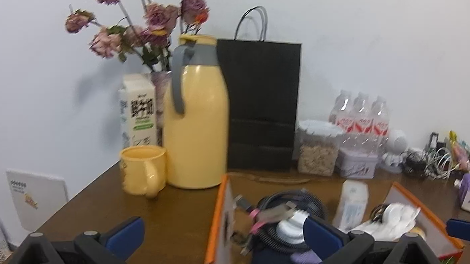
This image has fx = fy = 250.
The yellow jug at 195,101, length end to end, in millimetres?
Estimated 304 millimetres.

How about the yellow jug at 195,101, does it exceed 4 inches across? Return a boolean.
True

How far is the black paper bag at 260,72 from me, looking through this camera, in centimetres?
About 57 centimetres.

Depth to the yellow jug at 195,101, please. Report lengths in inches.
The depth is 18 inches.

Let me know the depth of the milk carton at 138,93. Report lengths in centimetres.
I'd say 54 centimetres.

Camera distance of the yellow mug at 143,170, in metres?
I'd say 0.44 metres.

